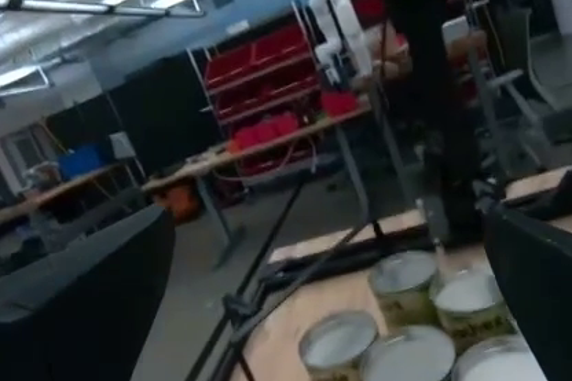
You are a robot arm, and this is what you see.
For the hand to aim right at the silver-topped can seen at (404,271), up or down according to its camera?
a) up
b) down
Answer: b) down
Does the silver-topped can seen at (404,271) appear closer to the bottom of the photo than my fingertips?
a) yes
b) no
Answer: a) yes
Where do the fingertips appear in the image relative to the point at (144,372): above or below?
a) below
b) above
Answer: b) above
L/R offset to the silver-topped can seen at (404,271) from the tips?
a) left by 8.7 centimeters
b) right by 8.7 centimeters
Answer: b) right by 8.7 centimeters
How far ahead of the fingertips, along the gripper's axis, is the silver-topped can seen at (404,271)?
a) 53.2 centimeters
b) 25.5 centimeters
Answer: b) 25.5 centimeters
